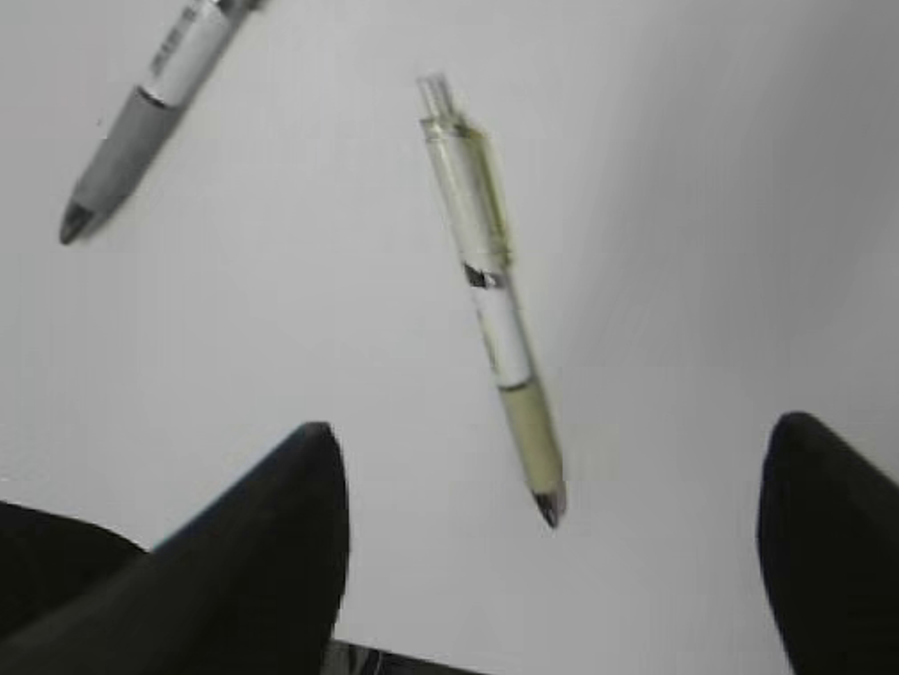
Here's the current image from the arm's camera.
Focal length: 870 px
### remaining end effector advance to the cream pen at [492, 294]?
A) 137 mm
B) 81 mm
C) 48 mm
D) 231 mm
A

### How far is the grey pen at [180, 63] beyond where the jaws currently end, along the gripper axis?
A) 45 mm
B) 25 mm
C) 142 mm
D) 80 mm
C

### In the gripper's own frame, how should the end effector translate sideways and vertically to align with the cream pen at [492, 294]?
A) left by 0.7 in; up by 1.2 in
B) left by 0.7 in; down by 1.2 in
B

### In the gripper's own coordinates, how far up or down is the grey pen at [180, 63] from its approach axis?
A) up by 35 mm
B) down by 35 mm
A

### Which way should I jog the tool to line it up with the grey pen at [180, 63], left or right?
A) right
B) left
B

